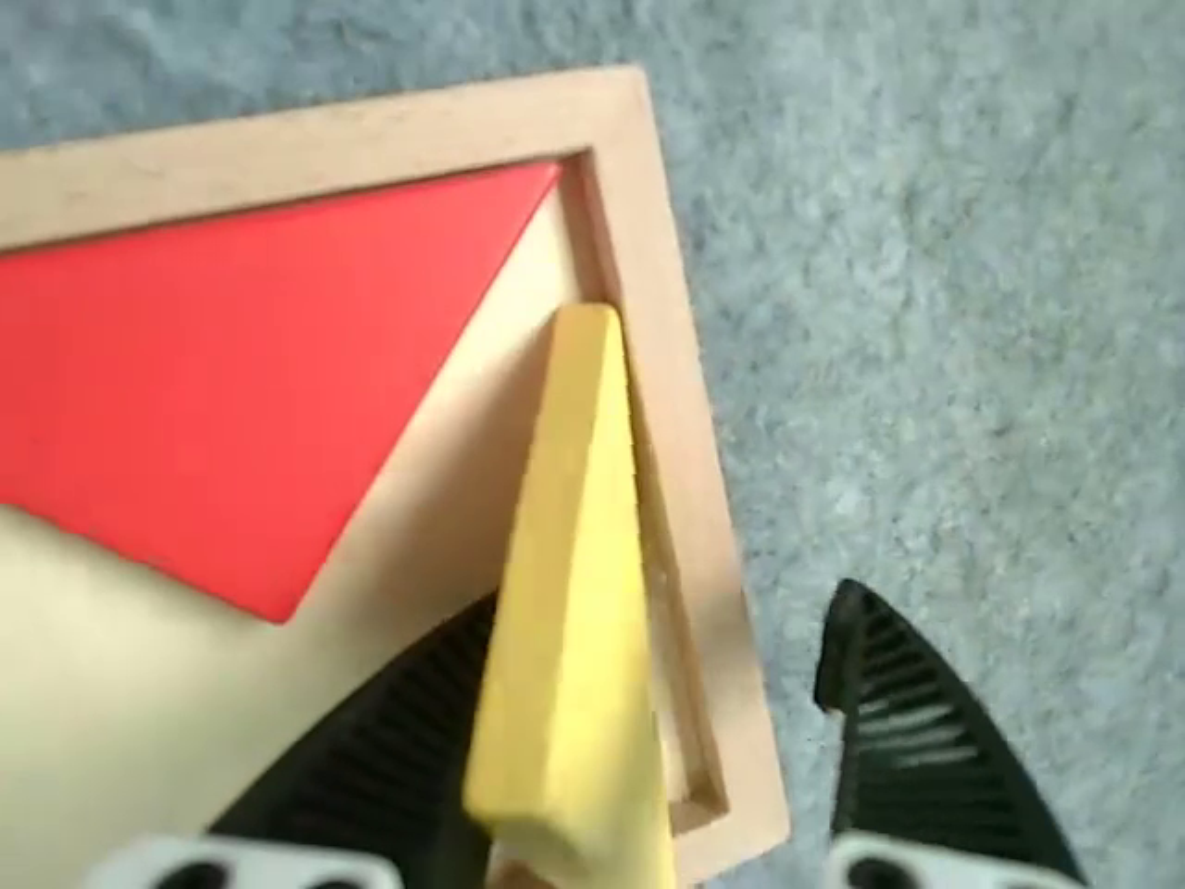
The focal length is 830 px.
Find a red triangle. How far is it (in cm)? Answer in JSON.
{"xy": [243, 389], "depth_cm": 9.8}
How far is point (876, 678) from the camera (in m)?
0.099
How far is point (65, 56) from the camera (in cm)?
9.4
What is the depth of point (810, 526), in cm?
13.7
